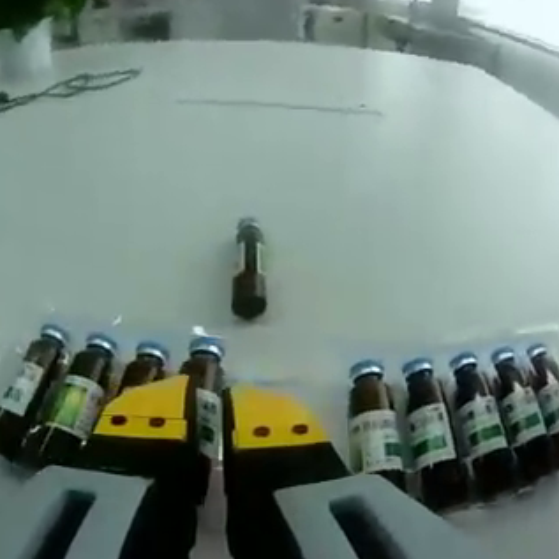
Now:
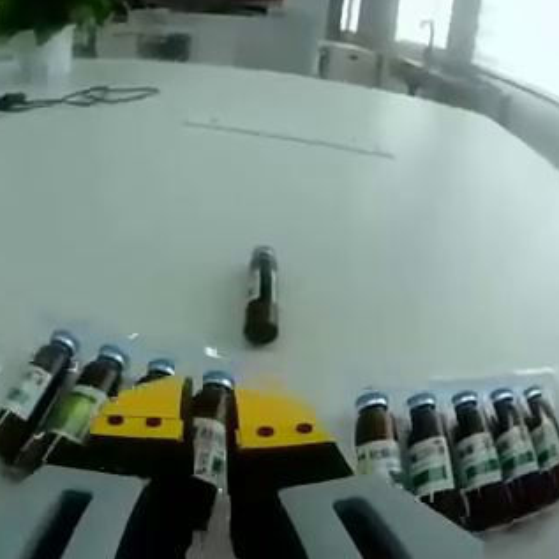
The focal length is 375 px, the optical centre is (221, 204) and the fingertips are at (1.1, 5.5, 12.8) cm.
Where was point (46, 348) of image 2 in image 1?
[37, 343]
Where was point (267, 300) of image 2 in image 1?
[253, 273]
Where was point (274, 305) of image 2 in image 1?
[261, 278]
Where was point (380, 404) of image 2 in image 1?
[374, 373]
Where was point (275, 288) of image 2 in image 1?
[262, 259]
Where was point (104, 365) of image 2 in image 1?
[94, 354]
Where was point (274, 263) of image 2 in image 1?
[260, 235]
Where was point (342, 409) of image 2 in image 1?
[336, 378]
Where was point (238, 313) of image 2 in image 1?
[225, 287]
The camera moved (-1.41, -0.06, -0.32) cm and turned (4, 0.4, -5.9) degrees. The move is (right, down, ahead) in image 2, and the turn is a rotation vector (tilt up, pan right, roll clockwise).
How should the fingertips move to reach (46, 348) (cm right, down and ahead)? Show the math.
Match in image 1: (37, 343)
Lens distortion: too large to triangulate
Estimated depth: about 14.6 cm
Right of the camera: about -7.8 cm
Down from the camera: about 6.4 cm
Offset = (right, down, depth) - fingertips = (-7.8, 6.4, 14.6) - (1.1, 5.5, 12.8) = (-8.9, 0.9, 1.8) cm
If I closed now, would that point be between the fingertips? no
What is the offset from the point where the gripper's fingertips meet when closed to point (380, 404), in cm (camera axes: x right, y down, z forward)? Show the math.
Match in image 1: (374, 373)
Lens distortion: too large to triangulate
Estimated depth: about 13.6 cm
Right of the camera: about 6.9 cm
Down from the camera: about 8.7 cm
Offset = (right, down, depth) - fingertips = (6.9, 8.7, 13.6) - (1.1, 5.5, 12.8) = (5.8, 3.2, 0.8) cm
If I closed now, would that point be between the fingertips? no
